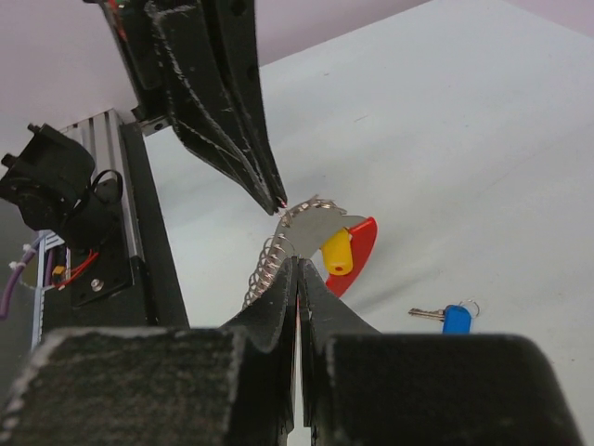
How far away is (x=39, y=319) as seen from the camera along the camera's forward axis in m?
0.42

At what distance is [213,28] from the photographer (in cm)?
17.3

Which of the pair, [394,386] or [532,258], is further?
[532,258]

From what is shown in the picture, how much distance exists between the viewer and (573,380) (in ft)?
0.95

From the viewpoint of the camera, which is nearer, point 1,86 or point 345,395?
point 345,395

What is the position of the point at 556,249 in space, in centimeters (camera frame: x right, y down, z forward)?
(25.5, 2.4, 35.8)

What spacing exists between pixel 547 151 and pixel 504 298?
0.700ft

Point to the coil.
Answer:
(267, 263)

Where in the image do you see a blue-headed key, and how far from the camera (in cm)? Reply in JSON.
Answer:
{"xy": [452, 319], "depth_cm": 33.1}

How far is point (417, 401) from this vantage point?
0.03m

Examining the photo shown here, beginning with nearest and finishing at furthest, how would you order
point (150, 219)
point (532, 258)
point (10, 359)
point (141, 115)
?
point (141, 115) < point (532, 258) < point (10, 359) < point (150, 219)

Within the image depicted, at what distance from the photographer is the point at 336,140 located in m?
0.51

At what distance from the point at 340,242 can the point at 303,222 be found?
0.04 m

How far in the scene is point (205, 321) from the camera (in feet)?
1.25

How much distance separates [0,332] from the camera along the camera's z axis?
1.368 ft

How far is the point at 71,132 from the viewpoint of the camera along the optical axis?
640 mm

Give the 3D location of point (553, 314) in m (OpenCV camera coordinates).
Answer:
(0.227, 0.080, 0.322)

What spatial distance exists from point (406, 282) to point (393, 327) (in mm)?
49

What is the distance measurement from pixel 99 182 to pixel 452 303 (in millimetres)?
498
